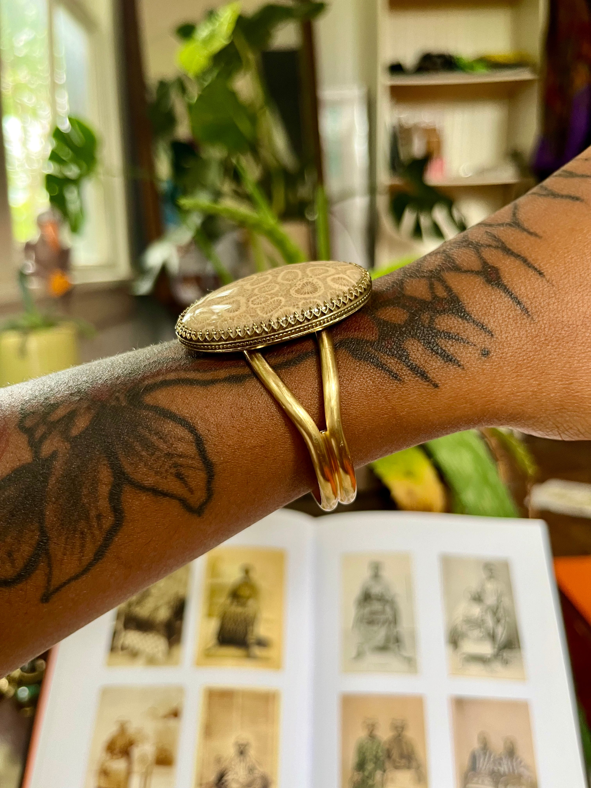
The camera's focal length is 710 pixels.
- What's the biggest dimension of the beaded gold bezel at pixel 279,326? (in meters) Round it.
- approx. 0.05 m
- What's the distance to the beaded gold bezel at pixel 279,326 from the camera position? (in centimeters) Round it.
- approx. 17 cm
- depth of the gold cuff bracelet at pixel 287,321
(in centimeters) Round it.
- approx. 17 cm
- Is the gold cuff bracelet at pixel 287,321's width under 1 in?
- nope
